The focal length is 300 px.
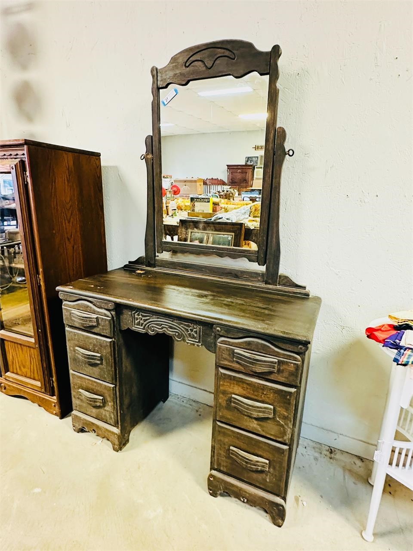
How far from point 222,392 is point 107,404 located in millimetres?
669

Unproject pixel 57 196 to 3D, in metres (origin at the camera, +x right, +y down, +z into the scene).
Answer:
(-0.78, -0.41, 1.58)

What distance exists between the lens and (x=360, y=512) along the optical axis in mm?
1297

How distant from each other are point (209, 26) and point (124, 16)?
53 cm

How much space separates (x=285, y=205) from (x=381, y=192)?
0.40 meters

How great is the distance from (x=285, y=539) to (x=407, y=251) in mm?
1266

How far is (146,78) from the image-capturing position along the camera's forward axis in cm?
164

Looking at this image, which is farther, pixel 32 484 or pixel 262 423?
pixel 32 484

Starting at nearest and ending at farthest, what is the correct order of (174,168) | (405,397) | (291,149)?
1. (405,397)
2. (291,149)
3. (174,168)

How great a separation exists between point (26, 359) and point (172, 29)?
1.99 m

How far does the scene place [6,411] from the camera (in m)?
1.83

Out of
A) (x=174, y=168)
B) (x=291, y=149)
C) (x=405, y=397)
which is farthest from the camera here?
(x=174, y=168)

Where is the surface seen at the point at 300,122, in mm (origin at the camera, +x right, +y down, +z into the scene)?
(423, -689, 1364)

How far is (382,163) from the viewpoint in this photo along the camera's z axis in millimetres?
1269

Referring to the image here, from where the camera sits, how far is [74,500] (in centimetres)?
131

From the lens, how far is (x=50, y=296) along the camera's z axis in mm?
1611

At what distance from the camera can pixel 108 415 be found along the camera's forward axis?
1541 millimetres

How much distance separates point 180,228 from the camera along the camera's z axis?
1649 millimetres

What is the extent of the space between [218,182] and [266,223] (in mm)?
319

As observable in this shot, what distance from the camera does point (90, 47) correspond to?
1.75 metres

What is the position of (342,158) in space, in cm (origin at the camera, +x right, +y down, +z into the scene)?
(60, -51, 133)

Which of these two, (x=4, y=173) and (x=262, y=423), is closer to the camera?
(x=262, y=423)

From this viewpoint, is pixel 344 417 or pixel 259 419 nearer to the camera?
pixel 259 419
